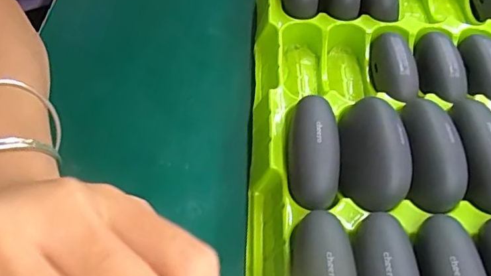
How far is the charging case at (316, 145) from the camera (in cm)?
24.8
